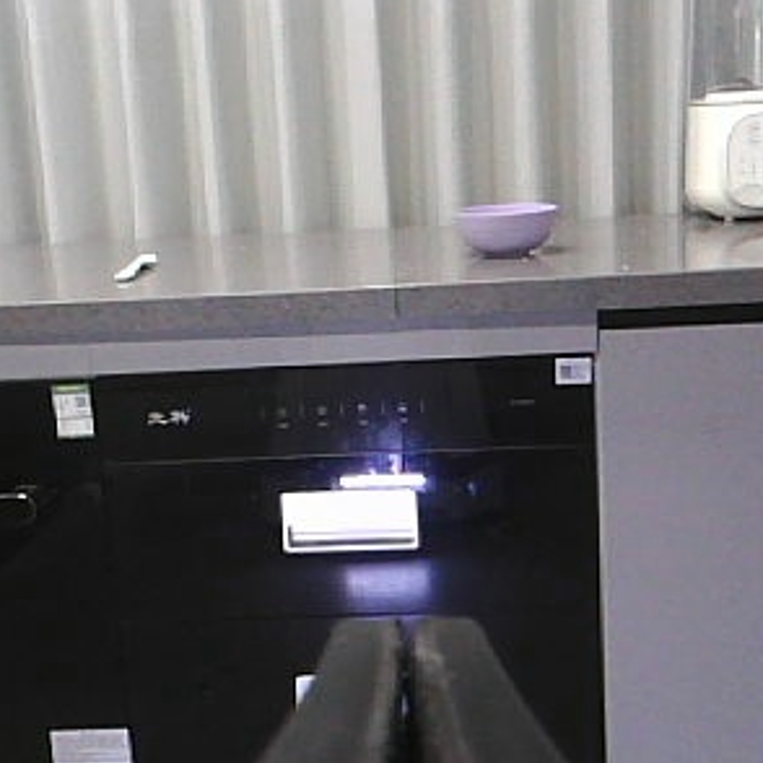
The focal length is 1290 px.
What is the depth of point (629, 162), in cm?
204.5
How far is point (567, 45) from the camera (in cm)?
200.8
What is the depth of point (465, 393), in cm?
148.3
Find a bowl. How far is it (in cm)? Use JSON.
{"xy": [494, 227], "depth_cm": 158.4}
